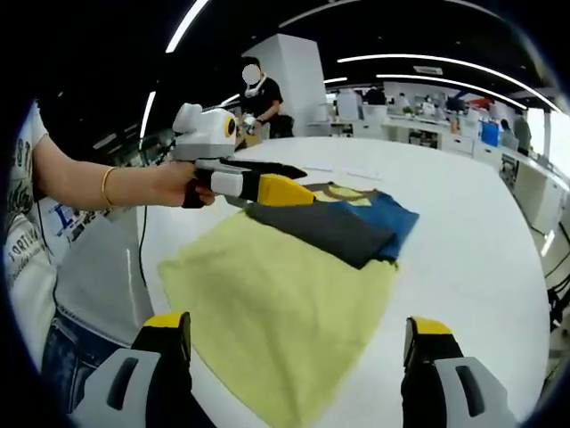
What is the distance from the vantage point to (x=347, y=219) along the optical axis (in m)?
0.320

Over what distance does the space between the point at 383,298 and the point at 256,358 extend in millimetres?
154

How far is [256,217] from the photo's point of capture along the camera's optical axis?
0.379m

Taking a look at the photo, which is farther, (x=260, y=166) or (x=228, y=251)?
(x=228, y=251)

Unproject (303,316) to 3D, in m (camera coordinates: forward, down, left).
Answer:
(0.192, 0.097, -0.010)

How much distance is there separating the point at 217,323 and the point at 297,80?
3.268 metres

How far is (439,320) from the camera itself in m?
0.144

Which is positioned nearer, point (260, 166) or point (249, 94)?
point (260, 166)

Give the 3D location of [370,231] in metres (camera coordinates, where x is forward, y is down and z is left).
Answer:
(0.282, 0.005, -0.122)

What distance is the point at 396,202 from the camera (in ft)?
1.122

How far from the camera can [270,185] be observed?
0.612 feet

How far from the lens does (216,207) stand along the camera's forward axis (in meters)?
0.481

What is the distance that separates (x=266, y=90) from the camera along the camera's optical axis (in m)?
1.324

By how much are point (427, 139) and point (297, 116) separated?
318.0 cm

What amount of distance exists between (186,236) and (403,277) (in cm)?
42.5

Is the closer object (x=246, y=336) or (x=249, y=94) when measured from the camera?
(x=246, y=336)

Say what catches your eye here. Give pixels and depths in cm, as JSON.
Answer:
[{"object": "shirt", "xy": [294, 267], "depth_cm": 25.5}]

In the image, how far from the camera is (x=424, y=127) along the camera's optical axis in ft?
5.160
